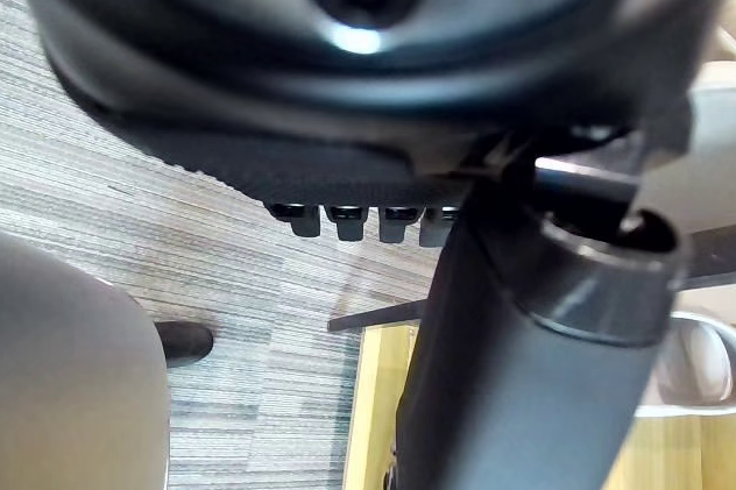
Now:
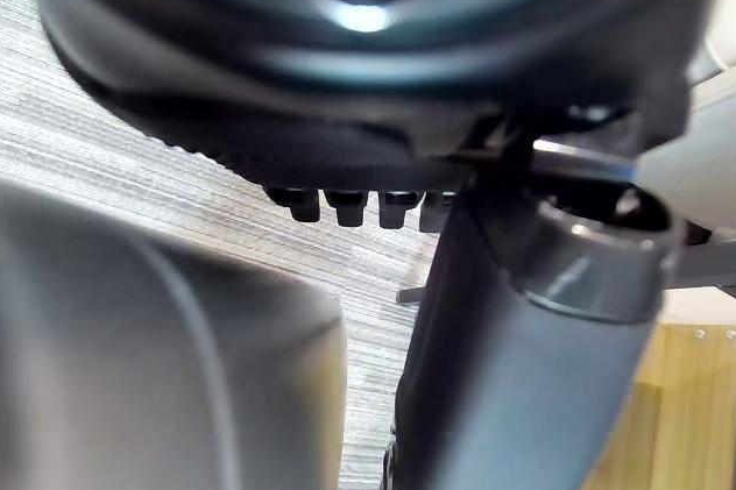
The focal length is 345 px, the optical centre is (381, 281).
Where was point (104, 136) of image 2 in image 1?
[24, 201]
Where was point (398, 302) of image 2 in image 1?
[329, 330]
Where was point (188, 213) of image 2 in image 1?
[111, 266]
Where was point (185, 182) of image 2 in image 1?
[108, 237]
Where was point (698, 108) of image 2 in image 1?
hidden
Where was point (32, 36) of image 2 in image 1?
out of view
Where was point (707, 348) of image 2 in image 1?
hidden
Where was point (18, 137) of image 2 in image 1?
out of view
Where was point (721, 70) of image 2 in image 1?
hidden
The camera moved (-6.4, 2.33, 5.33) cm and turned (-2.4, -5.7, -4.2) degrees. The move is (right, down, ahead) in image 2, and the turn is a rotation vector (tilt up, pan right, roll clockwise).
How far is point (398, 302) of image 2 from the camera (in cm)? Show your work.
In image 1: (329, 330)
Lens distortion: small
With the camera's turn undone = (329, 330) rotated by (2.4, 5.7, 4.2) degrees = (361, 312)
Shift in x = 361 - 398 = -37 px
Pixels from centre = 361 - 381 = -20 px
Depth = (focal length · move right - pixels from centre · move ahead) / shift = (345 · (-6.4) - (-20) · 5.33) / (-37) = (-2208 - (-106.6)) / (-37) = -2101.4 / (-37) = 56.8 cm
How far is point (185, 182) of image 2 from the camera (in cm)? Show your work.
In image 1: (108, 237)
Lens distortion: small
With the camera's turn undone = (108, 237) rotated by (2.4, 5.7, 4.2) degrees = (162, 208)
Shift in y = 208 - 182 = 26 px
Pixels from centre = 208 - 281 = -73 px
Depth = (focal length · move down - pixels from centre · move ahead) / shift = (345 · 2.33 - (-73) · 5.33) / 26 = (803.85 - (-389.09)) / 26 = 1192.94 / 26 = 45.9 cm
